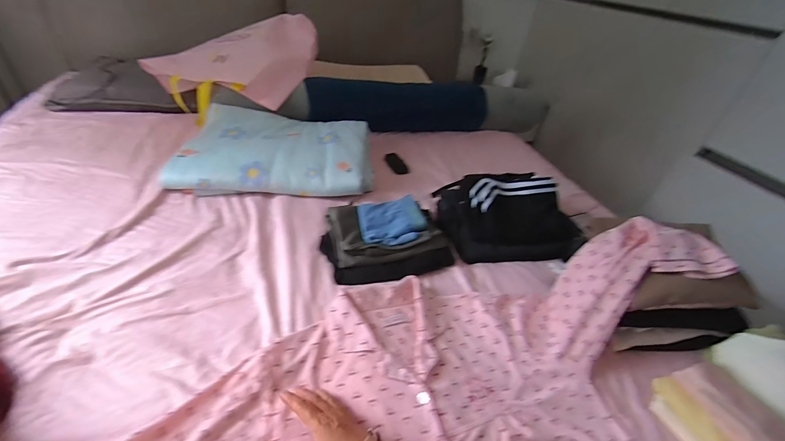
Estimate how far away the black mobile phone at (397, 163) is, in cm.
115.4
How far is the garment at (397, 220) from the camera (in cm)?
78.7
